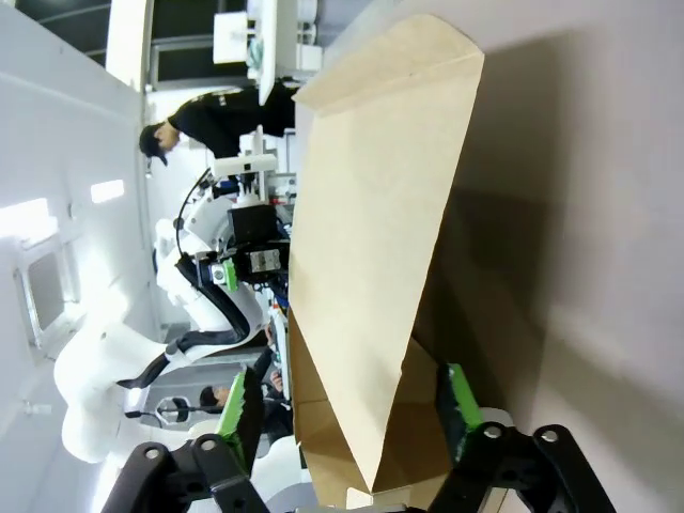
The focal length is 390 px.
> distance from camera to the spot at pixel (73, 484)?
around 215.5 cm
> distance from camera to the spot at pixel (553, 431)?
around 10.4 cm
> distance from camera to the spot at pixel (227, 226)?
around 47.8 cm
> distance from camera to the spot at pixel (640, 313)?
around 11.0 cm
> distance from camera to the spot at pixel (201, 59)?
around 492.0 cm
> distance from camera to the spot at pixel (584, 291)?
around 13.9 cm
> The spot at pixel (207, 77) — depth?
around 503.8 cm
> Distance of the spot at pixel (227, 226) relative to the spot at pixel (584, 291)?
around 42.3 cm
